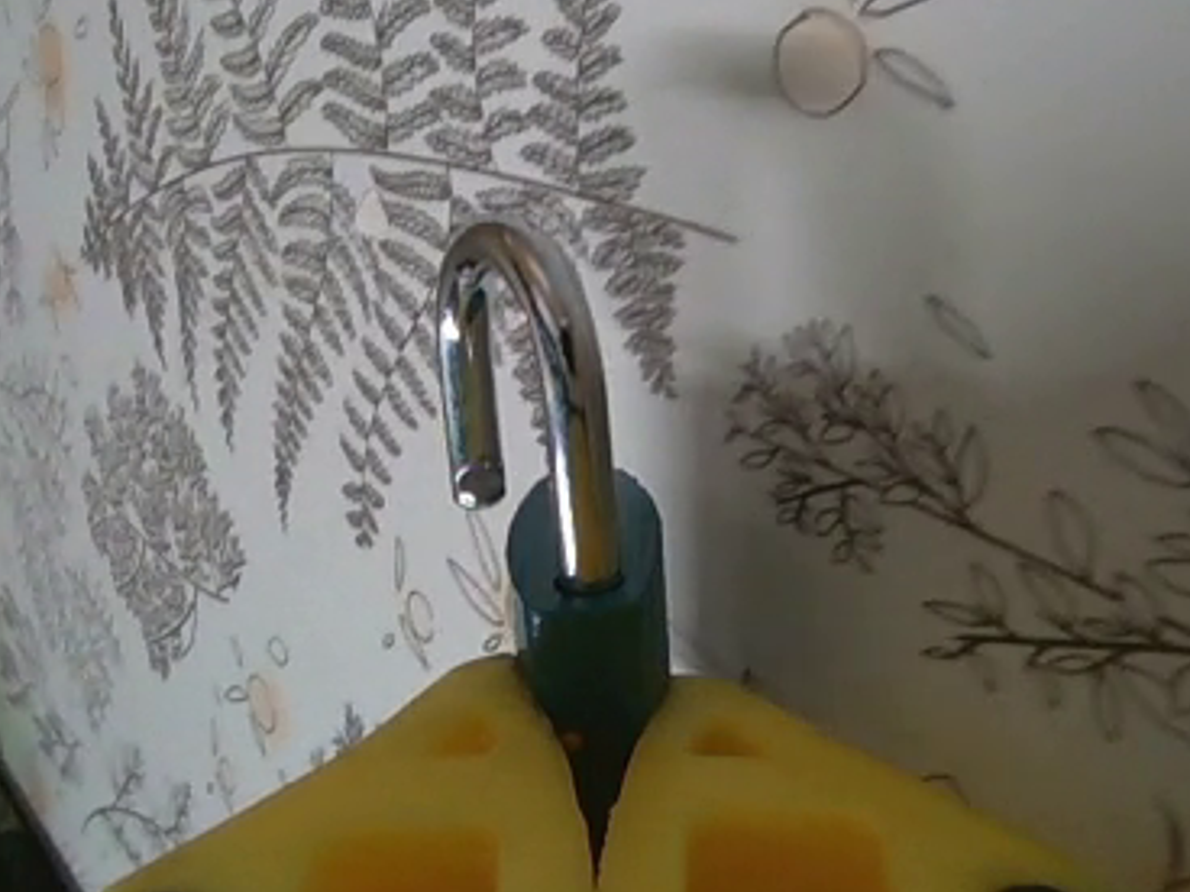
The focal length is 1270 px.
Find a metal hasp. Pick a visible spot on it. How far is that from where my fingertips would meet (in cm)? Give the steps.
Where the fingertips would meet: pixel (594, 744), depth ≈ 9.3 cm
Metal hasp: pixel (586, 525), depth ≈ 8.4 cm
Forward = object depth - fingertip depth = 8.4 - 9.3 = -0.9 cm
Right of the fingertips ≈ -0.1 cm
Down from the fingertips ≈ -1.8 cm
Distance = √(forward² + right² + down²) = √((-0.9)² + (-0.1)² + (-1.8)²) = 2.0 cm
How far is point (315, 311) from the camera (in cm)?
15.9
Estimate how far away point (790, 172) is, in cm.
9.5
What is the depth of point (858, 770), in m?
0.075
